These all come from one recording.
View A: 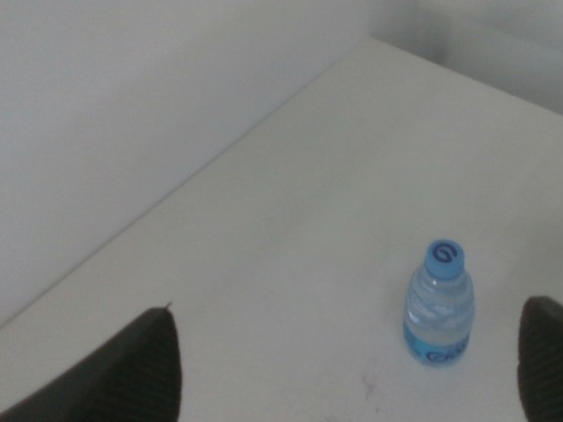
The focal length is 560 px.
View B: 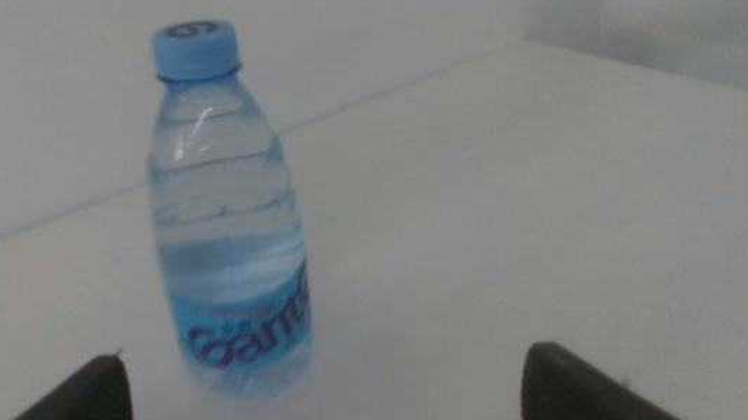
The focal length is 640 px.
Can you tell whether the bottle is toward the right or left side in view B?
Left
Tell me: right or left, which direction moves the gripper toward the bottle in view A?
Right
